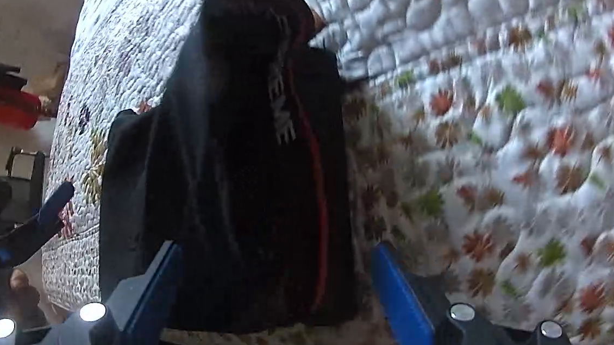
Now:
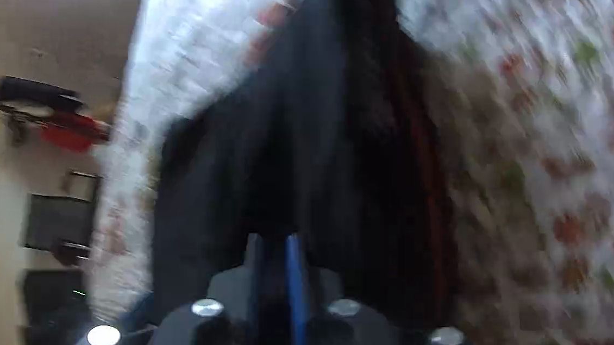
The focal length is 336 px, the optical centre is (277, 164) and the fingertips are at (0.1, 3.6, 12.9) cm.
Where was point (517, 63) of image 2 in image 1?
[447, 100]
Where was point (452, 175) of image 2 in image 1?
[380, 192]
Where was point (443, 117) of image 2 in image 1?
[372, 138]
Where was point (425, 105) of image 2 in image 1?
[346, 125]
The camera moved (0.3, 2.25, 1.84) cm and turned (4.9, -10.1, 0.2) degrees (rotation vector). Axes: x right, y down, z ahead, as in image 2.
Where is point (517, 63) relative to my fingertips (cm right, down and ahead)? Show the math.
Match in image 1: (447, 100)
Lens distortion: too large to triangulate
Depth ≈ 11.0 cm
Right of the camera ≈ 10.1 cm
Down from the camera ≈ -4.3 cm
Offset = (right, down, depth) − fingertips = (10.1, -4.3, 11.0) − (0.1, 3.6, 12.9) = (10.0, -7.9, -1.9) cm
Between the fingers? no
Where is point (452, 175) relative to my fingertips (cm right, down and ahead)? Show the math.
Match in image 1: (380, 192)
Lens distortion: significant, but it mostly cancels in the depth
Corrected for the turn = (380, 192) rotated by (-4.9, 10.1, -0.2) degrees = (451, 224)
Shift in y = 224 − 175 = 49 px
Pixels from centre = 224 − 164 = 60 px
Depth = (focal length × move down − pixels from centre × move ahead) ÷ shift = (336 × 2.25 − 60 × 1.84) ÷ 49 = (756 − 110.4) ÷ 49 = 645.6 ÷ 49 = 13.2 cm
Right of the camera ≈ 7.6 cm
Down from the camera ≈ 0.5 cm
Offset = (right, down, depth) − fingertips = (7.6, 0.5, 13.2) − (0.1, 3.6, 12.9) = (7.5, -3.1, 0.3) cm
Between the fingers? no
